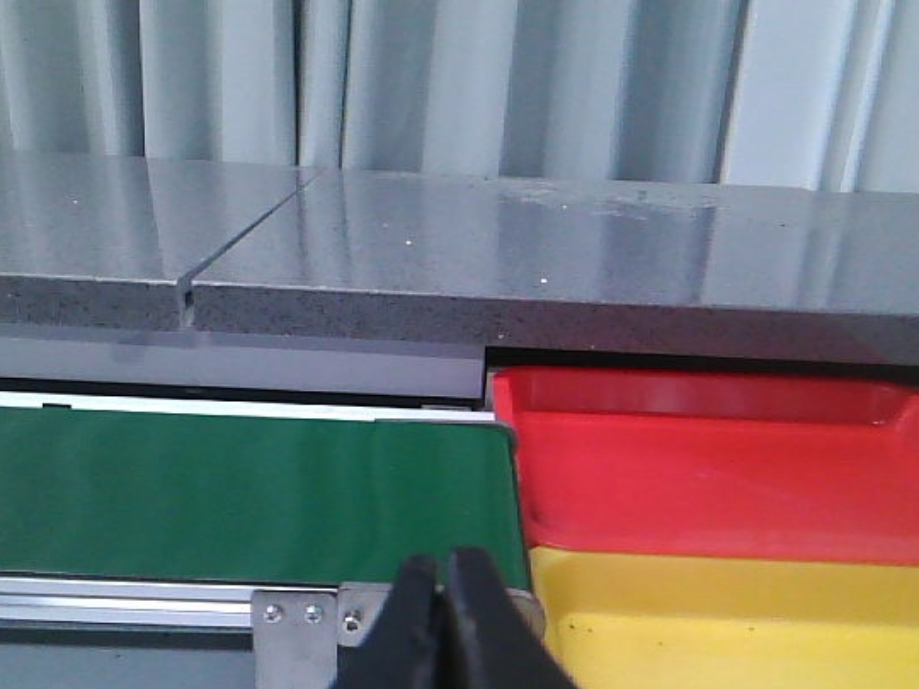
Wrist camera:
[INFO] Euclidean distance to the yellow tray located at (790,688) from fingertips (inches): 13
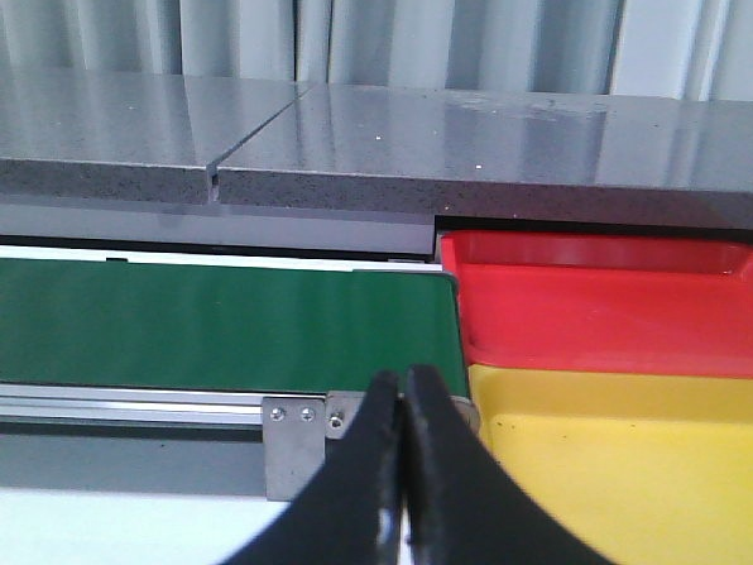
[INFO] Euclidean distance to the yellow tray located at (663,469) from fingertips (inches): 13
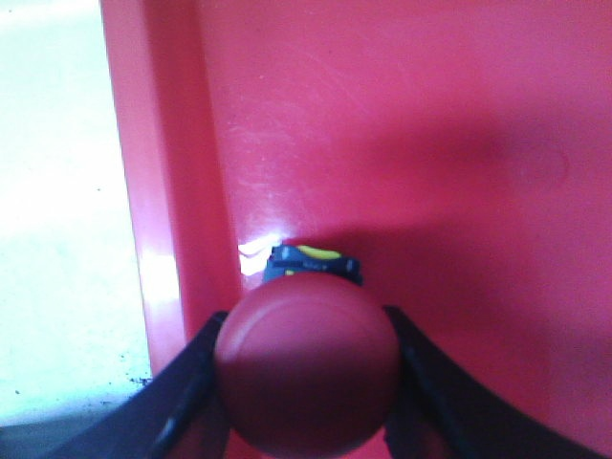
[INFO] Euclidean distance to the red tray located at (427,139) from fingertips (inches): 4
